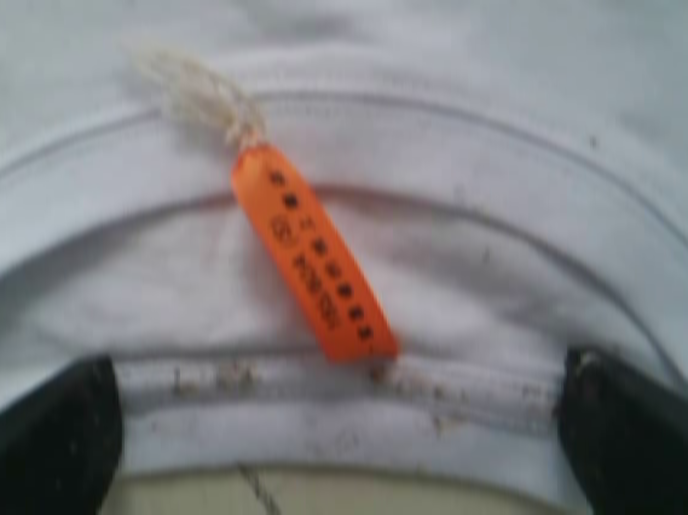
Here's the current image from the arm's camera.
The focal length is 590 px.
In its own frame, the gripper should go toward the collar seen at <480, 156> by 1.0 in right and 1.8 in up.
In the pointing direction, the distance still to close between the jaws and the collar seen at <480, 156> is 0.4 in.
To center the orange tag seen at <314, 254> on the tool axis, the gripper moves 0.2 in left and 1.3 in up.
